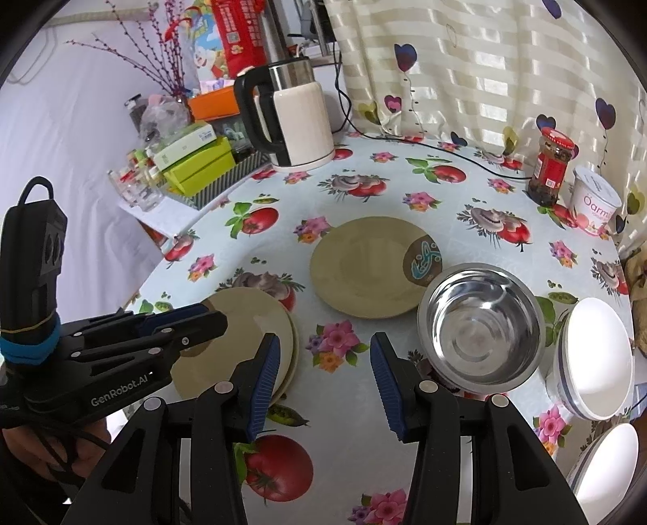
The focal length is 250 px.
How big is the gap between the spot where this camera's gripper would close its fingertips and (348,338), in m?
0.115

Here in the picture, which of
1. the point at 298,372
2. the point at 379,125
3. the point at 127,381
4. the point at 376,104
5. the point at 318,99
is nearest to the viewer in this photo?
the point at 127,381

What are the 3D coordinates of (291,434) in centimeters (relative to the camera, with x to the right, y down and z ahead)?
(-2.8, 14.3, 18.8)

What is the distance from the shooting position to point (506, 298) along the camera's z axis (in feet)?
0.631

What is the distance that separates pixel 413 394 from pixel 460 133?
56.5cm

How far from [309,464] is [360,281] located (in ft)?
0.637

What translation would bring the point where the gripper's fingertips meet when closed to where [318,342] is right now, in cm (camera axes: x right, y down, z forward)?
(-0.5, 3.1, 11.3)

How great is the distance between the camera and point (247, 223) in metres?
0.399

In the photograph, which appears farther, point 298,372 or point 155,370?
point 298,372

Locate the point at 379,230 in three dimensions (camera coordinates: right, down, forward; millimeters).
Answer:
(72, -56, 307)

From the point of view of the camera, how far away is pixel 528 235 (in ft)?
0.875

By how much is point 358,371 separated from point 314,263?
133 mm

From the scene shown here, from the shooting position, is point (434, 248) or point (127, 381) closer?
point (127, 381)

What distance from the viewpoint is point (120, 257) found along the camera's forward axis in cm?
86.9

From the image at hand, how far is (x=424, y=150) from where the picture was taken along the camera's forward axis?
0.462m

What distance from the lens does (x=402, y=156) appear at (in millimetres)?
454

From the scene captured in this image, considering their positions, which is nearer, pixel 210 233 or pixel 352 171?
pixel 210 233

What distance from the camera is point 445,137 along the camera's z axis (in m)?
0.458

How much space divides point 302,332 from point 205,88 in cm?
65.7

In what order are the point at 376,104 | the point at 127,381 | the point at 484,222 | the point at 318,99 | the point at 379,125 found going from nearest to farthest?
1. the point at 127,381
2. the point at 484,222
3. the point at 318,99
4. the point at 376,104
5. the point at 379,125

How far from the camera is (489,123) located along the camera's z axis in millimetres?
362

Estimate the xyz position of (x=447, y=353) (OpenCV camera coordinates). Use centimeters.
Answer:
(11.8, 7.4, 20.5)

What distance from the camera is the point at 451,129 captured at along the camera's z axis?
1.409 feet

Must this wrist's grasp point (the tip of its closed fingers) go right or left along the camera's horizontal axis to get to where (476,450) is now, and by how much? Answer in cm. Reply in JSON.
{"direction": "right", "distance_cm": 5.1}

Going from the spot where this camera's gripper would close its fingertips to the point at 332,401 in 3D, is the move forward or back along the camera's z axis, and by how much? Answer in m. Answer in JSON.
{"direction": "forward", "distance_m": 0.074}

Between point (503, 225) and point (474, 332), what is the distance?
0.187 m

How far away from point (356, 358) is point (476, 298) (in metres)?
0.133
